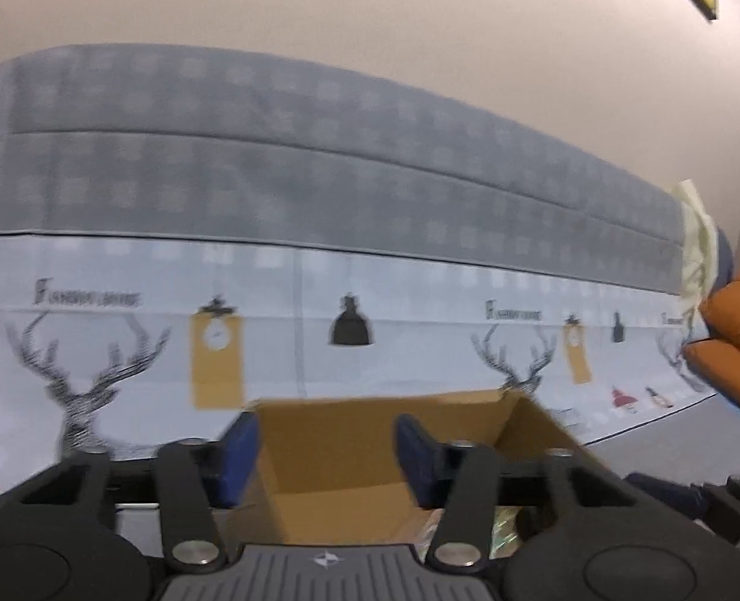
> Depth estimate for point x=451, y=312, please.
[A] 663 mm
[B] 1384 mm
A
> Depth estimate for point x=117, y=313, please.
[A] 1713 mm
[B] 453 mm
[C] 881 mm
B
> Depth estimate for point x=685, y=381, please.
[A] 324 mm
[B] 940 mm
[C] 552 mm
B
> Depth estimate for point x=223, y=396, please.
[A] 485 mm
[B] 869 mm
A
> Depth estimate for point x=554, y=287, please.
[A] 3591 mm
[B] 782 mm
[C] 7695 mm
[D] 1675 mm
B
